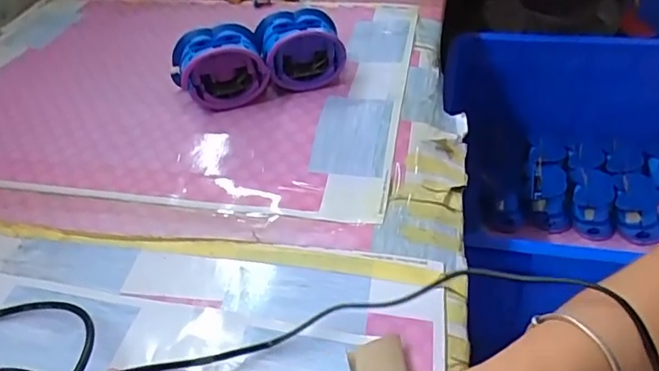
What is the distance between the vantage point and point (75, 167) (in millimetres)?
535

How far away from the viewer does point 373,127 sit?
0.533 meters

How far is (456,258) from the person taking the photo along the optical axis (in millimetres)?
446

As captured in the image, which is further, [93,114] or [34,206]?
[93,114]

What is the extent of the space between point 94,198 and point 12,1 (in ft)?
1.453

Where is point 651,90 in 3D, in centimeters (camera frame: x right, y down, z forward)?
(53.2, -15.7, 92.2)

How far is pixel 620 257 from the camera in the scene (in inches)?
22.01

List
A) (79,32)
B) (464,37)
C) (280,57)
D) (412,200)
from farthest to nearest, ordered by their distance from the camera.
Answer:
(464,37), (79,32), (280,57), (412,200)

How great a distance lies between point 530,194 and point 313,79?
0.495 metres

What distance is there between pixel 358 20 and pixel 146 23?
0.928 ft

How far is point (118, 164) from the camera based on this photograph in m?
0.534

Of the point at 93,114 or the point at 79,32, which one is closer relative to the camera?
the point at 93,114

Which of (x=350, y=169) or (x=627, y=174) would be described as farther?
(x=627, y=174)

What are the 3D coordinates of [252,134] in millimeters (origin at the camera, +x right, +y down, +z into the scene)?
(-73, -49, 532)

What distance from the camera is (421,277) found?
16.83 inches

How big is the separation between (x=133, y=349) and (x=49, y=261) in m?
0.125

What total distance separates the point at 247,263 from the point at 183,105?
0.222 m

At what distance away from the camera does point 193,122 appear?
21.69 inches

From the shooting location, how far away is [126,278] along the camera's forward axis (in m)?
0.435

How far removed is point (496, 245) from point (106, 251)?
38.1 cm

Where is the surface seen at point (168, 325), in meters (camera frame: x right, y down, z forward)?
(-0.116, 0.100, 0.398)

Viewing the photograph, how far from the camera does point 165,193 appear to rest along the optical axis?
511 mm

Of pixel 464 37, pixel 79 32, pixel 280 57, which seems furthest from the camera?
pixel 464 37
